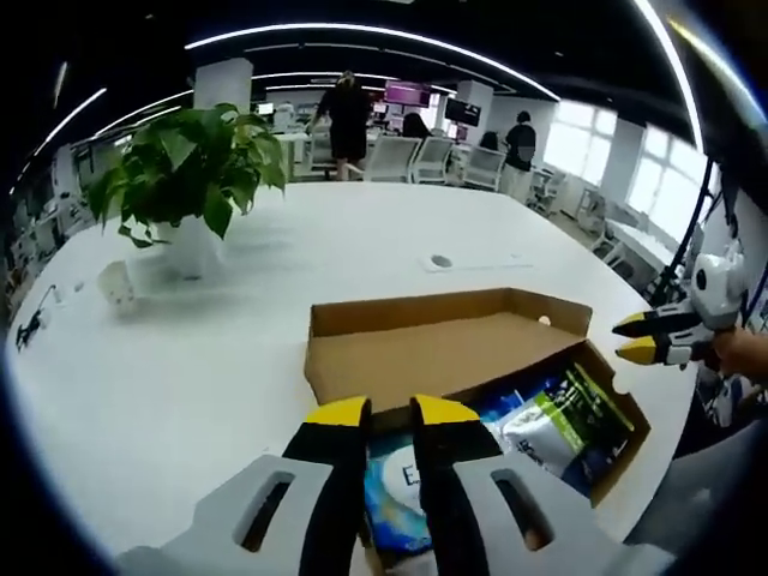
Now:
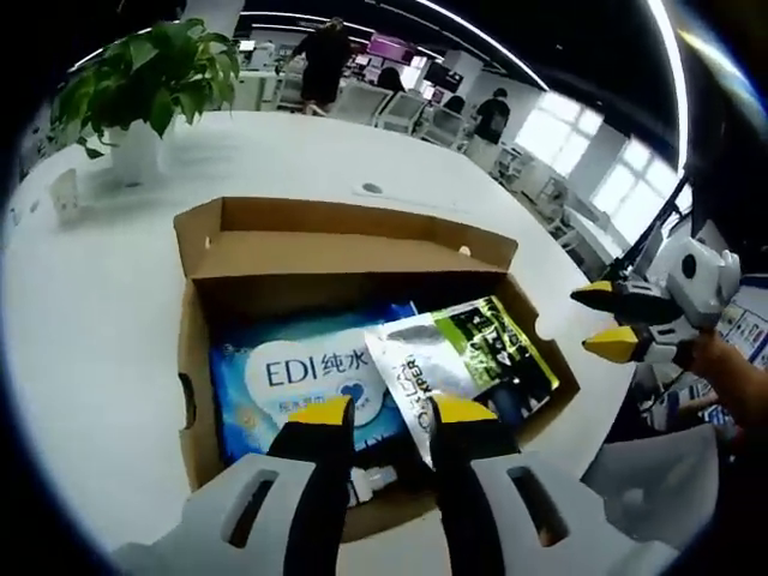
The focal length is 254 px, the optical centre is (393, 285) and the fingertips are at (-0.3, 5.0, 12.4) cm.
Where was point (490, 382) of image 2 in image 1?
[582, 444]
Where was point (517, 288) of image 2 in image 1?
[596, 353]
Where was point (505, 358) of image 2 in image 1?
[592, 419]
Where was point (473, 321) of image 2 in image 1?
[561, 390]
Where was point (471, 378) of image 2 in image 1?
[569, 446]
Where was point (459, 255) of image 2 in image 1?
[539, 324]
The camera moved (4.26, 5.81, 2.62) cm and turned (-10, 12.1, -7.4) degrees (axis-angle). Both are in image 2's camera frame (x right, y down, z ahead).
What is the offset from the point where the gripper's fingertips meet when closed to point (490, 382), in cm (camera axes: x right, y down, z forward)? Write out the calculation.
Match in image 1: (582, 444)
Lens distortion: too large to triangulate
Estimated depth ≈ 17.5 cm
Right of the camera ≈ 7.4 cm
Down from the camera ≈ 7.4 cm
Offset = (right, down, depth) - fingertips = (7.4, 7.4, 17.5) - (-0.3, 5.0, 12.4) = (7.7, 2.4, 5.1) cm
Between the fingers? no
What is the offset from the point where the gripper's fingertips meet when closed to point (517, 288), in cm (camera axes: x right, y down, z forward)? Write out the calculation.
Match in image 1: (596, 353)
Lens distortion: too large to triangulate
Estimated depth ≈ 24.5 cm
Right of the camera ≈ 13.1 cm
Down from the camera ≈ 0.3 cm
Offset = (right, down, depth) - fingertips = (13.1, 0.3, 24.5) - (-0.3, 5.0, 12.4) = (13.4, -4.7, 12.1) cm
Between the fingers? no
